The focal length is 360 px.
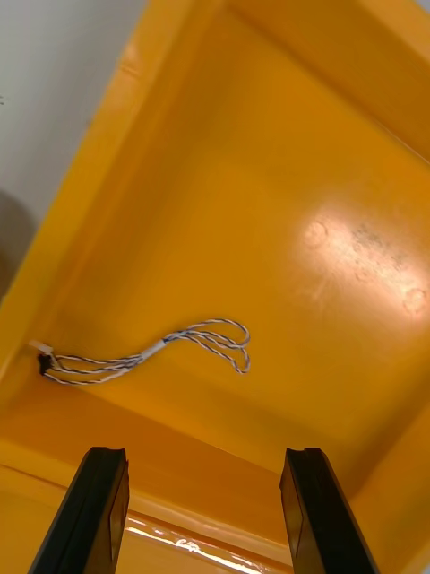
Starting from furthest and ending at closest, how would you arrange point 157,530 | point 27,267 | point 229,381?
point 229,381
point 157,530
point 27,267

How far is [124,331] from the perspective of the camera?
25.2 centimetres

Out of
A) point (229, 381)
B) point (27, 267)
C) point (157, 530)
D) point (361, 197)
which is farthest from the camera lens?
point (229, 381)

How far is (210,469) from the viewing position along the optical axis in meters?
0.265

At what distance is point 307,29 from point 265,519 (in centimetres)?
31.7

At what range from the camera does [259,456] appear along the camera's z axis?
0.972ft

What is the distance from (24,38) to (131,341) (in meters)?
0.195

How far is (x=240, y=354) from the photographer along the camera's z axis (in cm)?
26.7

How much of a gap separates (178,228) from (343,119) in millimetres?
130

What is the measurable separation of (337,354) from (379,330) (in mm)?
38

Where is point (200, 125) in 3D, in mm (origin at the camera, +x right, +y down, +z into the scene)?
(-5, -102, 222)

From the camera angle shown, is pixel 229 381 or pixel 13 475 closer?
pixel 13 475

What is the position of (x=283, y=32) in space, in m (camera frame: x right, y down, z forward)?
(0.045, -0.150, 0.206)

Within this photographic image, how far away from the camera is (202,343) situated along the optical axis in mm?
261

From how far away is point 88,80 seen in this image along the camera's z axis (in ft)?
0.684

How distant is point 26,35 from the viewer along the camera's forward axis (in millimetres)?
199

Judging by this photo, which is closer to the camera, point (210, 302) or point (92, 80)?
point (92, 80)

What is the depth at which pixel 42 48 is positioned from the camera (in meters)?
0.202

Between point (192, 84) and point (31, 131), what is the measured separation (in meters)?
0.102

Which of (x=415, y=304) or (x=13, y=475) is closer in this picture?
(x=13, y=475)

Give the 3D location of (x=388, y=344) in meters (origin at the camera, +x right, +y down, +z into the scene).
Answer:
(0.144, 0.046, 0.280)

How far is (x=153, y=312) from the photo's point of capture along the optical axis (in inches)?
9.88

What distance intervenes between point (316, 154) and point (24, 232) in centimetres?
19.9
